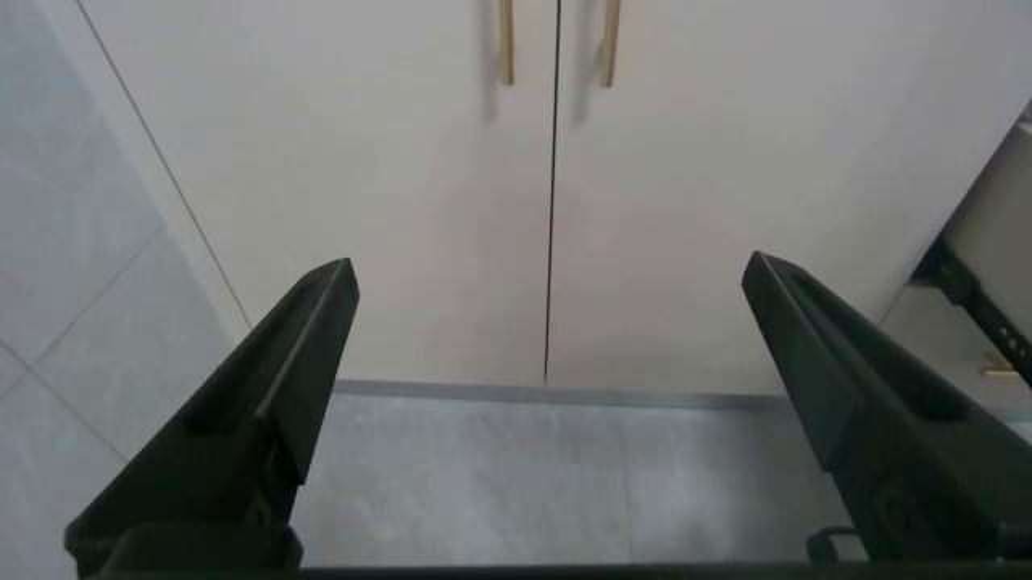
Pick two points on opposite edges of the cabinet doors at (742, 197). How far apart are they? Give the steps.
Actual size ≈ 39.1 cm
Edge pixels: (557, 197), (961, 197)
Apparent size = 961 − 557 = 404 px
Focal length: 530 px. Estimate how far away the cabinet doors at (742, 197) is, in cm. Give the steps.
Distance = focal length × actual size ÷ apparent size = 530 × 39.1 ÷ 404 = 51.3 cm
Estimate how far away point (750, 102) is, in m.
0.45
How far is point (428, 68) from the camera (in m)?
0.44
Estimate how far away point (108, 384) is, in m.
0.51
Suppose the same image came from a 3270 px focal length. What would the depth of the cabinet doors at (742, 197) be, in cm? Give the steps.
Distance = focal length × actual size ÷ apparent size = 3270 × 39.1 ÷ 404 = 316.5 cm
